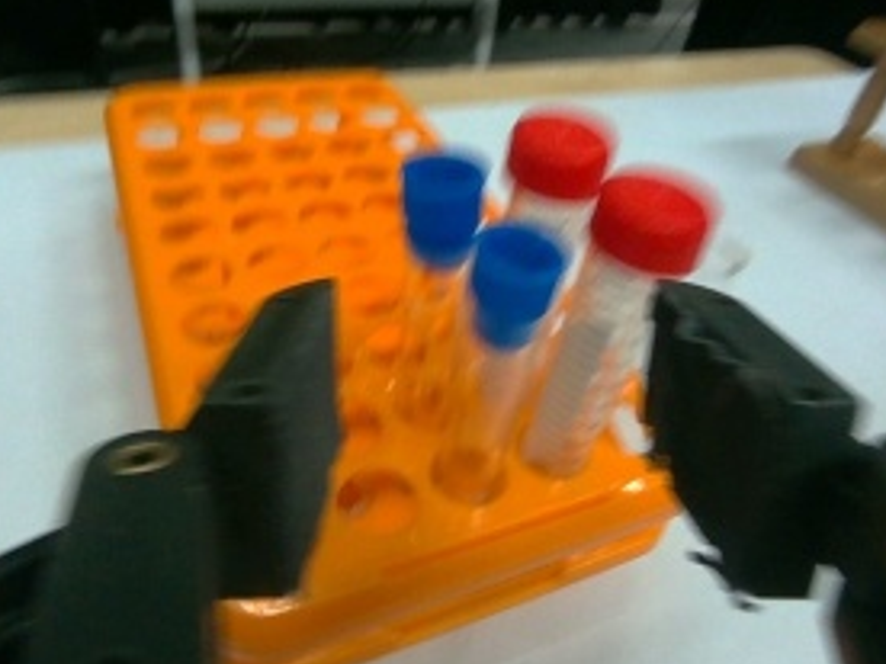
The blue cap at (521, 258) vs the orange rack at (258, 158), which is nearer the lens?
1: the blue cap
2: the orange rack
1
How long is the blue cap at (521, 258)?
2.3 cm
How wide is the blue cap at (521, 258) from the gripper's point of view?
1.5 cm
